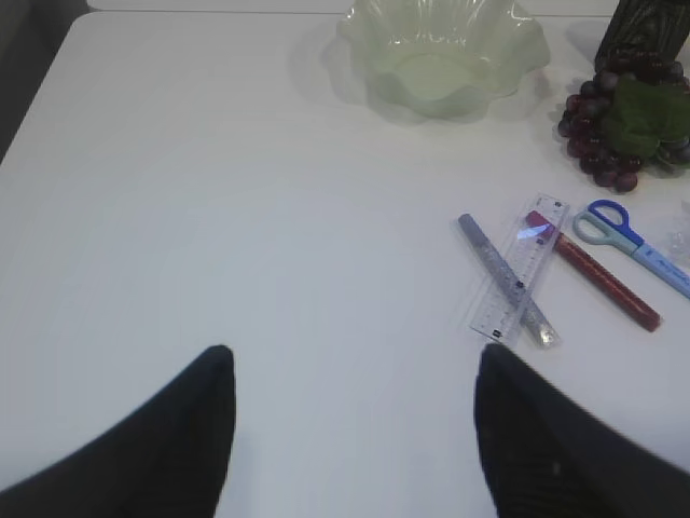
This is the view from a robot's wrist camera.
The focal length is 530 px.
pixel <335, 126> depth (from camera) (mm): 544
measured depth of pixel <223, 167> (mm): 501
depth order pixel <136, 86> vs pixel <251, 344> - farther: pixel <136, 86>
